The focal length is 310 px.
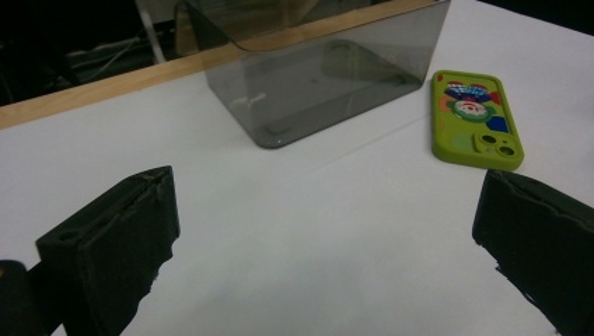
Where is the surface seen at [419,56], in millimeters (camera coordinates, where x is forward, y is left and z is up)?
(322, -130, 119)

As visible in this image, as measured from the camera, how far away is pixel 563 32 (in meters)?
0.460

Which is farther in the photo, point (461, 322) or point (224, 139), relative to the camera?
point (224, 139)

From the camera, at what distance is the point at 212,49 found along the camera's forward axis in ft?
0.957

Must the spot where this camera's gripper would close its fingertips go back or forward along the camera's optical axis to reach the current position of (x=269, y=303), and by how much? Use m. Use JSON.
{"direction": "forward", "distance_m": 0.081}

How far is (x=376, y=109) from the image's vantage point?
33.4cm

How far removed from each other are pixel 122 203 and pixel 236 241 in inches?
6.54

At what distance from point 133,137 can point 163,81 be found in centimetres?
11.3

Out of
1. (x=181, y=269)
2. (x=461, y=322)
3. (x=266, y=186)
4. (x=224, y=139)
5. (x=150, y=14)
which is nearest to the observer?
(x=461, y=322)

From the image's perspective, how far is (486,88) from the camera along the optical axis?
341 millimetres

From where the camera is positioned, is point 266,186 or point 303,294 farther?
point 266,186

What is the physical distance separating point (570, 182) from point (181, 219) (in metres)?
0.328

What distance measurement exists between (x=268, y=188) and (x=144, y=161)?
4.87 inches

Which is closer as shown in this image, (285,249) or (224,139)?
(285,249)

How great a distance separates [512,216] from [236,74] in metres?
0.228

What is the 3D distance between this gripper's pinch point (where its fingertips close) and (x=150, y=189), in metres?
0.060

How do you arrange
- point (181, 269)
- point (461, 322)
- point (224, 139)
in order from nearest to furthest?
point (461, 322)
point (181, 269)
point (224, 139)

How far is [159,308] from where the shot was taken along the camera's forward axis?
0.635ft

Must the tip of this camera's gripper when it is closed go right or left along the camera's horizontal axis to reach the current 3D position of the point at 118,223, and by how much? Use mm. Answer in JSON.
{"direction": "left", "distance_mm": 46}

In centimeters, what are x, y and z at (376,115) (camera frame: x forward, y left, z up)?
(32.7, -8.5, 5.7)

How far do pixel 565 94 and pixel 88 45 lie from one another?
5.777 ft

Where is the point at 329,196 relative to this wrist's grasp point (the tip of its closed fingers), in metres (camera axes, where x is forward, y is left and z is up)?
(0.139, -0.018, -0.016)

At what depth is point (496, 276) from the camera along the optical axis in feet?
0.668

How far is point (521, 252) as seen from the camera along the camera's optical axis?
72 mm

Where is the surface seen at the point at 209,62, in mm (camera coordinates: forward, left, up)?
(322, 93, 113)

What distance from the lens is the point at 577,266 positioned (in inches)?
2.38

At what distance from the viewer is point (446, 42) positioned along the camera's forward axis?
0.442 meters
